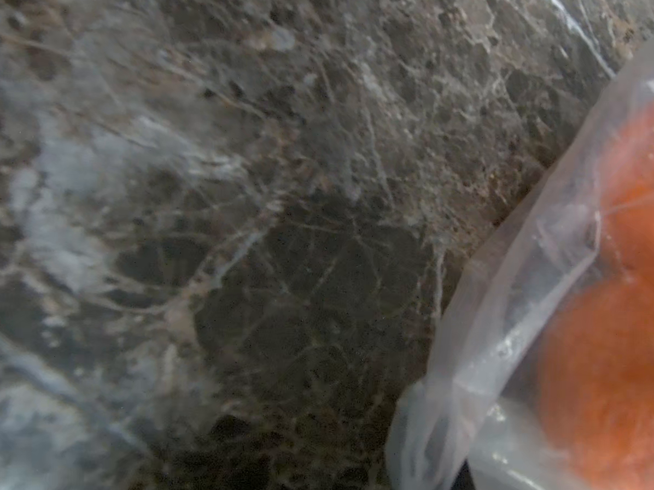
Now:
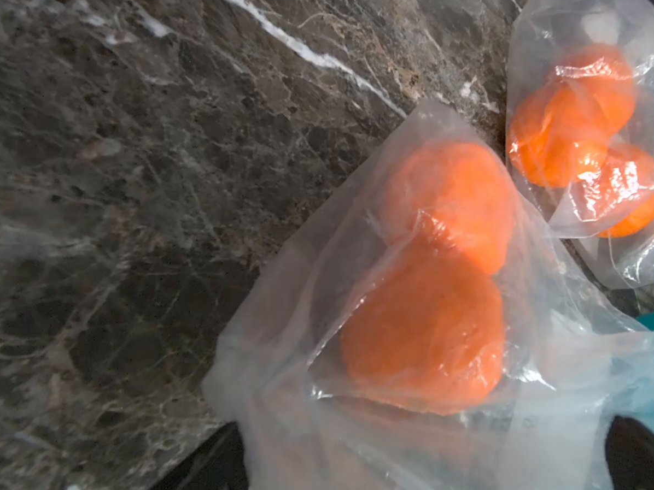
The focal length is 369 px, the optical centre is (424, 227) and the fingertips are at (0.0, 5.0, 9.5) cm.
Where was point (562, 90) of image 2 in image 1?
out of view
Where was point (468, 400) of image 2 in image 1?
out of view
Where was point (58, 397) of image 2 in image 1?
[170, 381]
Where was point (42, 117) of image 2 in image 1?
out of view
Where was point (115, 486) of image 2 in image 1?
out of view
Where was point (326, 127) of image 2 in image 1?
[528, 73]
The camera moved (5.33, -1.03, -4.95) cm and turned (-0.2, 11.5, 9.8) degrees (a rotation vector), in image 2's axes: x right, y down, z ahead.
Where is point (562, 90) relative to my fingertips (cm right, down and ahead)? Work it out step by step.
Match in image 1: out of view, so can't triangulate
Estimated depth ≈ 25.2 cm
Right of the camera ≈ 9.4 cm
Down from the camera ≈ -8.8 cm
Offset = (right, down, depth) − fingertips = (9.4, -8.8, 25.2) − (0.0, 5.0, 9.5) = (9.4, -13.8, 15.7) cm
Would the fingertips close on that exact spot? no
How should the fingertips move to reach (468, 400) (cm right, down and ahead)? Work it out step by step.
Match in image 1: out of view, so can't triangulate
Estimated depth ≈ 15.3 cm
Right of the camera ≈ 1.8 cm
Down from the camera ≈ 6.7 cm
Offset = (right, down, depth) − fingertips = (1.8, 6.7, 15.3) − (0.0, 5.0, 9.5) = (1.8, 1.7, 5.8) cm
Would the fingertips close on that exact spot? no
